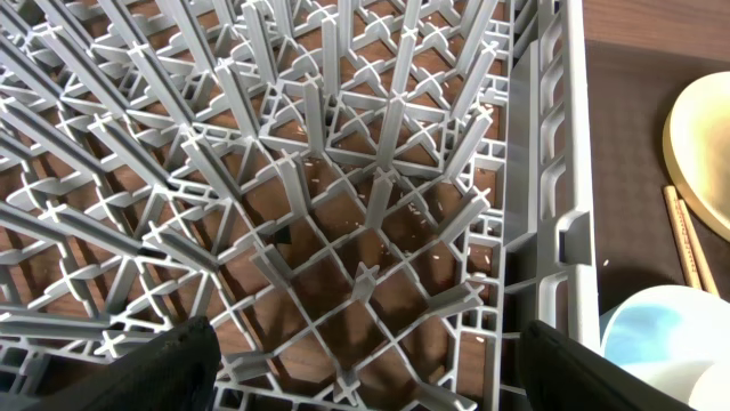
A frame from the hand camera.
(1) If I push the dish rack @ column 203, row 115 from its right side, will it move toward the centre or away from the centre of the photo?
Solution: away from the centre
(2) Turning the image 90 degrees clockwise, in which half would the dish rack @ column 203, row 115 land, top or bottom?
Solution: top
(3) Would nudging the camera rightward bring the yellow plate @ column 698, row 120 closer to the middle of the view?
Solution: yes
